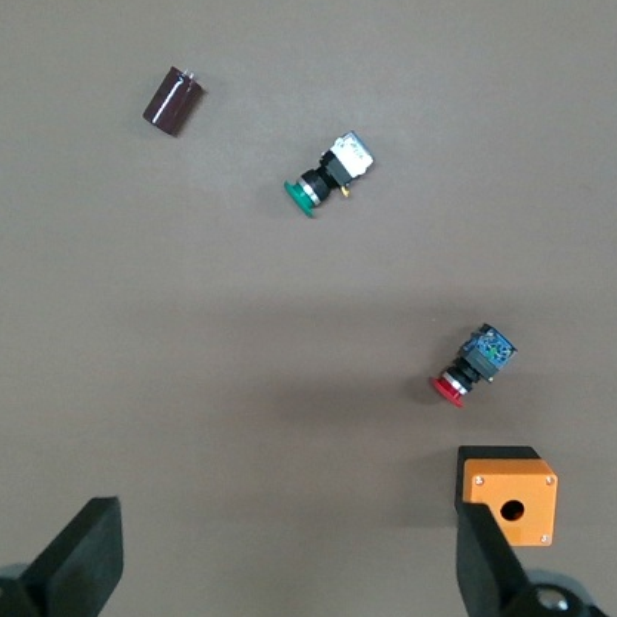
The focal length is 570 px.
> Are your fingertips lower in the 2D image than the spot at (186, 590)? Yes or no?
No.
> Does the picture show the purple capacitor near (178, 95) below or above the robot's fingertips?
The purple capacitor near (178, 95) appears above the robot's fingertips in the picture.
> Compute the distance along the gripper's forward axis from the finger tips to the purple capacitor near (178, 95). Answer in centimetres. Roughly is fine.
Counting only the direction the gripper points, the purple capacitor near (178, 95) is ahead of the jaw tips by 35 centimetres.
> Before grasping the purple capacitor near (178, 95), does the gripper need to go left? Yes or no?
yes
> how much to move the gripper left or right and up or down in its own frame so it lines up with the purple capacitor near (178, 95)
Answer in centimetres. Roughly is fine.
The alignment correction needed for the purple capacitor near (178, 95) in the end effector's frame is 12 centimetres to the left and 20 centimetres up.
